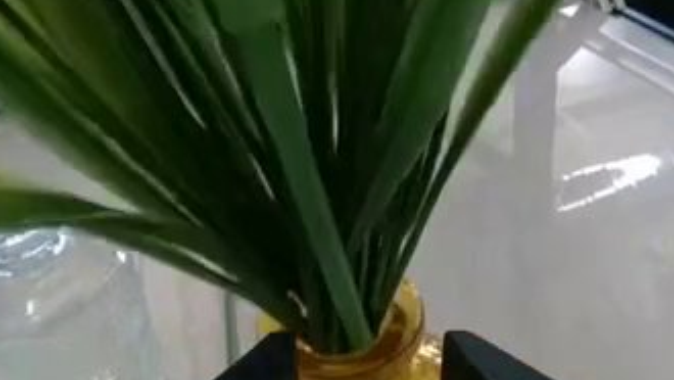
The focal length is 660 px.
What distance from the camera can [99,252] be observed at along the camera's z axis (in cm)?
24.5

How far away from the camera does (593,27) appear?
1.856ft

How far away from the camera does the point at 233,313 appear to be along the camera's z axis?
0.33 m

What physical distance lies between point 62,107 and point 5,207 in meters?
0.01

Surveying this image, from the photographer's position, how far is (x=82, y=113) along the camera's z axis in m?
0.09

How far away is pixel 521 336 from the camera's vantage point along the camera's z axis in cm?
29.5

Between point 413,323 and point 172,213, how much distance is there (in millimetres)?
43

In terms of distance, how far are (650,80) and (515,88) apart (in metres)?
0.09

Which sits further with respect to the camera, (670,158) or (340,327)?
(670,158)

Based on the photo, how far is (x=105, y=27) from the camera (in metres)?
0.09

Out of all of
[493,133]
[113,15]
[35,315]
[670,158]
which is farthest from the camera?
[493,133]

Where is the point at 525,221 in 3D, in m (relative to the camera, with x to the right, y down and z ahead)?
(0.102, 0.018, 0.364)

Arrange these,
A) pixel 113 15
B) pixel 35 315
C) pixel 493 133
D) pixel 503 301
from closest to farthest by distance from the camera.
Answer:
1. pixel 113 15
2. pixel 35 315
3. pixel 503 301
4. pixel 493 133

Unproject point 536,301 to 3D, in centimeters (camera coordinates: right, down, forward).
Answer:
(9.4, 5.3, 31.3)

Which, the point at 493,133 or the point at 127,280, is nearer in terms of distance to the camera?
the point at 127,280

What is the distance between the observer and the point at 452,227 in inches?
14.54

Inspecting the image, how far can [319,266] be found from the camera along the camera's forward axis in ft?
0.31

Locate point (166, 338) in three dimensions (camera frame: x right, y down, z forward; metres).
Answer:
(-0.085, 0.074, 0.323)

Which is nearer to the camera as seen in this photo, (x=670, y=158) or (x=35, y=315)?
(x=35, y=315)

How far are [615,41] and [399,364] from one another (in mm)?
500

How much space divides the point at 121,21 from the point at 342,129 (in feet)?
0.11

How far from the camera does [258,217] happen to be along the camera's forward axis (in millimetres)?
96
